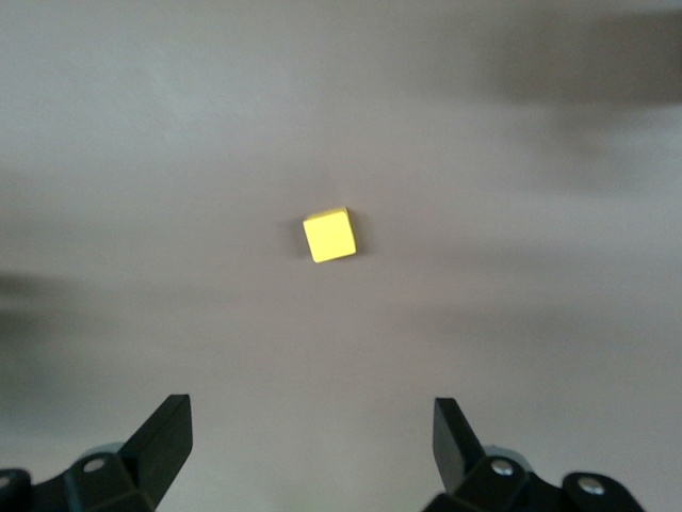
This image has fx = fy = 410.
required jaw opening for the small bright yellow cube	50 millimetres
